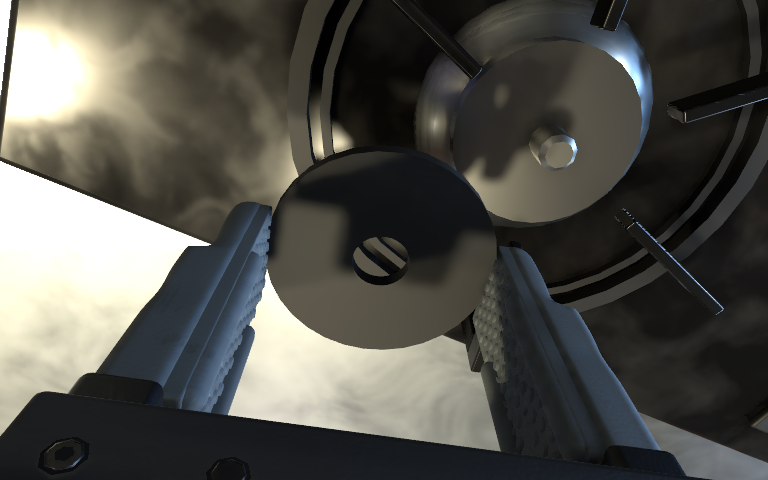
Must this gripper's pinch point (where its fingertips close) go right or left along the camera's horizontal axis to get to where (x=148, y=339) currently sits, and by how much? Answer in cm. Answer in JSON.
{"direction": "left", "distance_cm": 3.9}

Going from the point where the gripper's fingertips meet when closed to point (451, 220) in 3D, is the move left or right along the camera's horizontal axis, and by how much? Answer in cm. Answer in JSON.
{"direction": "right", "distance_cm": 2.1}

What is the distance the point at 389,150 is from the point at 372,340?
6.4 cm

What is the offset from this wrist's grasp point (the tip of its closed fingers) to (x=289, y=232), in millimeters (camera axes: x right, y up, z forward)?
(-25, 10, -11)

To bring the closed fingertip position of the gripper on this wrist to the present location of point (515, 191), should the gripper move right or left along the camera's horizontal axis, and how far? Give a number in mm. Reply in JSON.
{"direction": "right", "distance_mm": 55}

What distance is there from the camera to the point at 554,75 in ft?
0.59

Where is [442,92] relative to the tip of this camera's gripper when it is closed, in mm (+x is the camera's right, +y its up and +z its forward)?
(25, 66, 44)

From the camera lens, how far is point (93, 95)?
0.677 ft

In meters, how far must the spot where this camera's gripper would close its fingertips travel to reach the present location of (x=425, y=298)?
0.02

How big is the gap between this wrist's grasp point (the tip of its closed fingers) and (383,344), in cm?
2.8

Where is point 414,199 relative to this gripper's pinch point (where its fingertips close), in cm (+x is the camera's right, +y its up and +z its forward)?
(1.0, 1.9, -1.6)

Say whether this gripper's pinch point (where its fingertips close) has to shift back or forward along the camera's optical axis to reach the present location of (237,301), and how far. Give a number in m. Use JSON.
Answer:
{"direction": "back", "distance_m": 0.051}

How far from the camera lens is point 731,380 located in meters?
0.29

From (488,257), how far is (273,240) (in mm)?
63

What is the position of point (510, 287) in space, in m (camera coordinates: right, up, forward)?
(0.034, -0.013, 0.133)

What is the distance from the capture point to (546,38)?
0.18 metres

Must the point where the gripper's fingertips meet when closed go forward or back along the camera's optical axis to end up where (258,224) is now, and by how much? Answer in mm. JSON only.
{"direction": "back", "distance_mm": 22}

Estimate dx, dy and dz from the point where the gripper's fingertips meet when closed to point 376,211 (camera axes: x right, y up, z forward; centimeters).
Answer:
(0.0, 1.6, -1.4)

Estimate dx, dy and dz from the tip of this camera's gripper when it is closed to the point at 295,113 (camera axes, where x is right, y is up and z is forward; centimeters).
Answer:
(-3.4, 5.9, 5.0)

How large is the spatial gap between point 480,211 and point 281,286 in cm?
6.3
